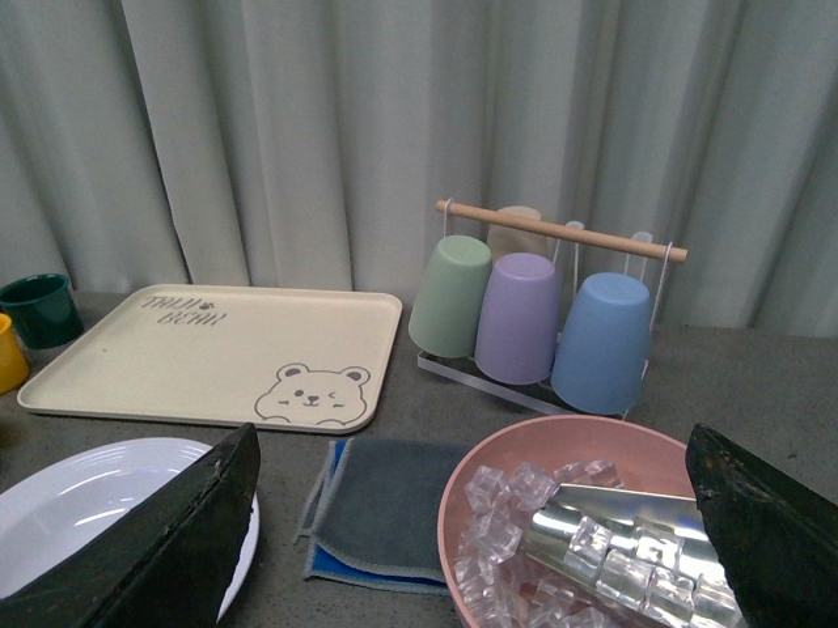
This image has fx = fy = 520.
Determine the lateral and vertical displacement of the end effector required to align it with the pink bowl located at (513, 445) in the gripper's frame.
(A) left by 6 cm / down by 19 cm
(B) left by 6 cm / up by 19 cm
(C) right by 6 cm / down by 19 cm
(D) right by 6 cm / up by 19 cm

C

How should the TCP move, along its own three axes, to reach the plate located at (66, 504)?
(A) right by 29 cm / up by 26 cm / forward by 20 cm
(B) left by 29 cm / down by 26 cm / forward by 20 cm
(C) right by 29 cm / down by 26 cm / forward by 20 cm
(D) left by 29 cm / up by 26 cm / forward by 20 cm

B

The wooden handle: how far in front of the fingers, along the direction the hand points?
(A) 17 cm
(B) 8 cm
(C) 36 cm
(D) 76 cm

C

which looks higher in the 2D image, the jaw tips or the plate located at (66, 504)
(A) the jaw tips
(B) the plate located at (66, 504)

A

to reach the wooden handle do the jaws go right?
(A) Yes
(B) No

A

